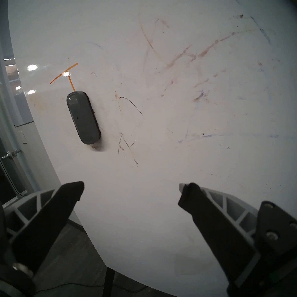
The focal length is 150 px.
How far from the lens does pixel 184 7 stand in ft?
0.565

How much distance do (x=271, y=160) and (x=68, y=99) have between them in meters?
0.403

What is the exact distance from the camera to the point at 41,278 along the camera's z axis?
37.22 inches

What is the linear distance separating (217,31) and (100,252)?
0.960m

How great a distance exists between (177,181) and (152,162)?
65 mm

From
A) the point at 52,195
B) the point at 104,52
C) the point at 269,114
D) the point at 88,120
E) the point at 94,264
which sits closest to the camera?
the point at 52,195

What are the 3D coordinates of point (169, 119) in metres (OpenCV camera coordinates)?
(0.038, -0.051, 0.257)

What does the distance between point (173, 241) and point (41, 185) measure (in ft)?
5.519

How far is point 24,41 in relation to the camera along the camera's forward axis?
0.310 m

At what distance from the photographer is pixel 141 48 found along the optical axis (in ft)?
0.731

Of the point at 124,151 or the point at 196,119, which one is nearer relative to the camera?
the point at 196,119

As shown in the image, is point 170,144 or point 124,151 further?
point 124,151

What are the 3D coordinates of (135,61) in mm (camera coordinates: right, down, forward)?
(-20, -148, 236)

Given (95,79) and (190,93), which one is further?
(95,79)

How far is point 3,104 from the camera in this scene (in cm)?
110.3

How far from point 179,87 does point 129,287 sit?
133.0 cm

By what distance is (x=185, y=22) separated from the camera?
0.596 feet

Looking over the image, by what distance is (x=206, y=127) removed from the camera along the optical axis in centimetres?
23.8

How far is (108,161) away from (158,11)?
0.321m

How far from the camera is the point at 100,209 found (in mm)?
491

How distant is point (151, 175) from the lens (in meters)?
0.328

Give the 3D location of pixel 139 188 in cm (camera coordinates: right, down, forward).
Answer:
(-2.1, 10.0, 36.2)

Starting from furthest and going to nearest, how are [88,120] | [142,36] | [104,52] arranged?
[88,120] > [104,52] > [142,36]
